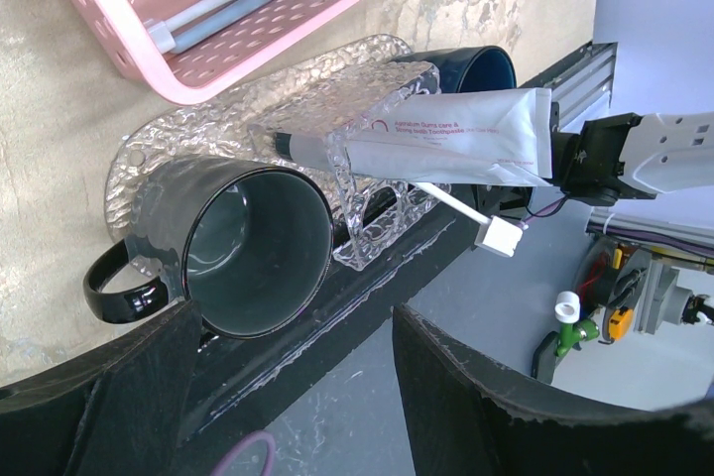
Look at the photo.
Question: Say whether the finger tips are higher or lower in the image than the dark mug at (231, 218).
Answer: Lower

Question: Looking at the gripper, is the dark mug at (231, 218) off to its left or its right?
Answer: Left

